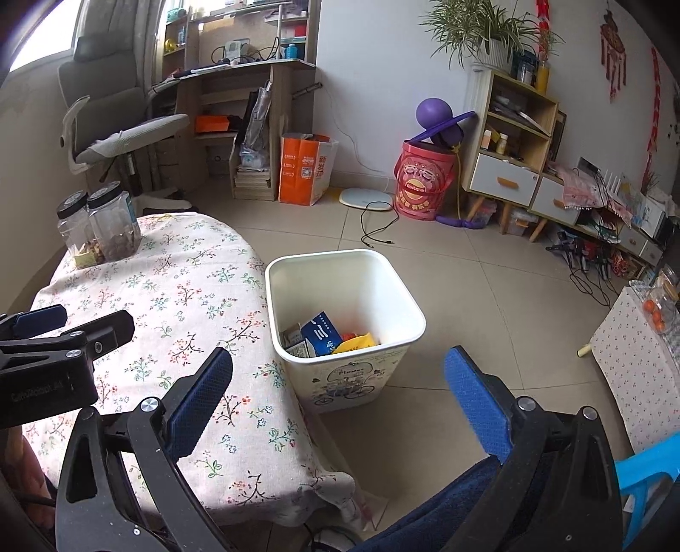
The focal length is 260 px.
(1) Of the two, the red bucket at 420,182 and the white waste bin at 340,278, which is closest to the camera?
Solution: The white waste bin is nearer.
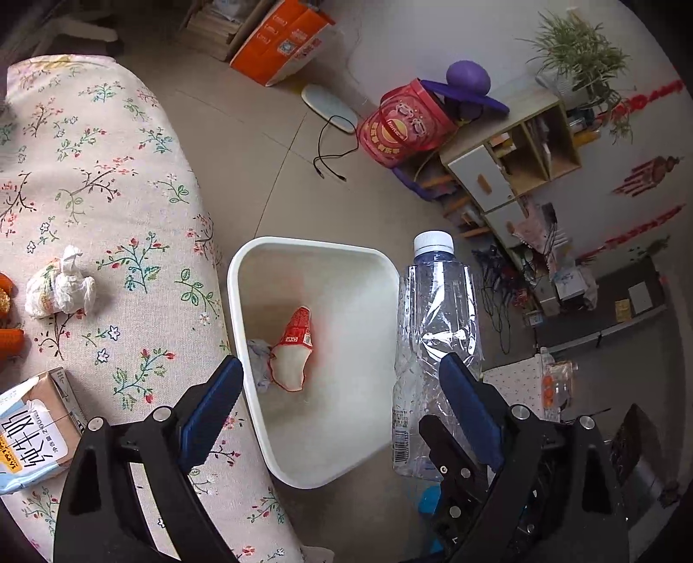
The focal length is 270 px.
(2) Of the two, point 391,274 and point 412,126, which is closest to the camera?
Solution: Point 391,274 is nearer.
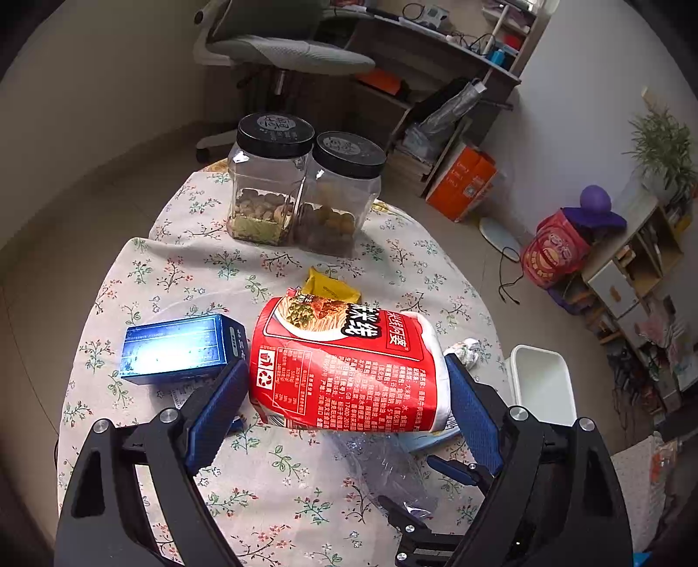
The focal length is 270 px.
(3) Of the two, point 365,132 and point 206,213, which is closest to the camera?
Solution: Point 206,213 is nearer.
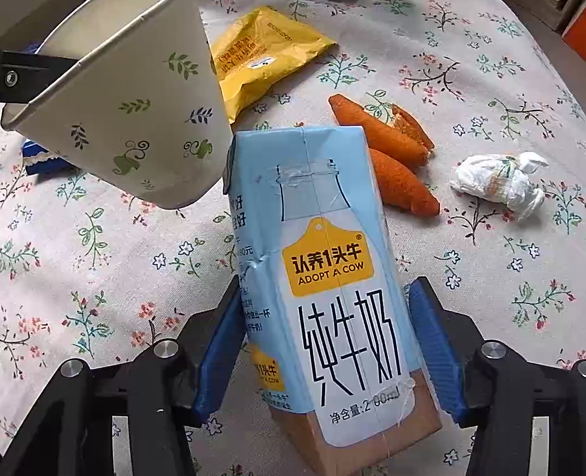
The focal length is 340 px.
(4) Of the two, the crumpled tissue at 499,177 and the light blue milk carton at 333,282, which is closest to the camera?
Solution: The light blue milk carton is nearer.
